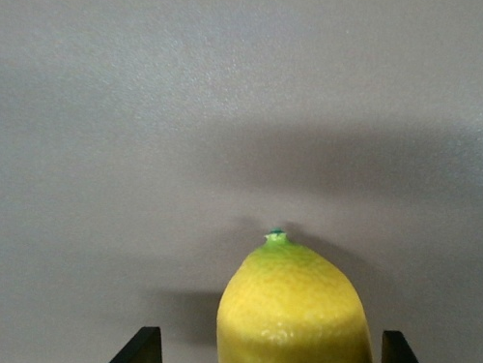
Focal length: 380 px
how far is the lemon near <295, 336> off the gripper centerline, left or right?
For the lemon near <295, 336>: 0.4 inches right.

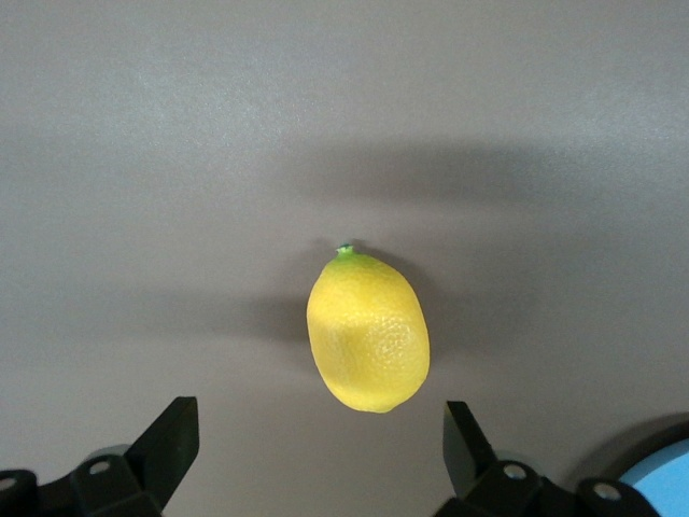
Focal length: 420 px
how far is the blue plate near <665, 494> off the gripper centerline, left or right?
For the blue plate near <665, 494>: 9.1 inches right.

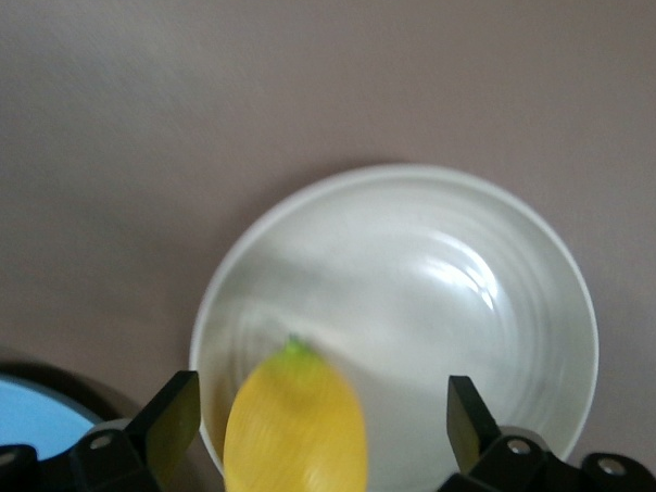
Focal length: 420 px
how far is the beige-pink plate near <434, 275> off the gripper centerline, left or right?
For the beige-pink plate near <434, 275>: 2.1 inches right.

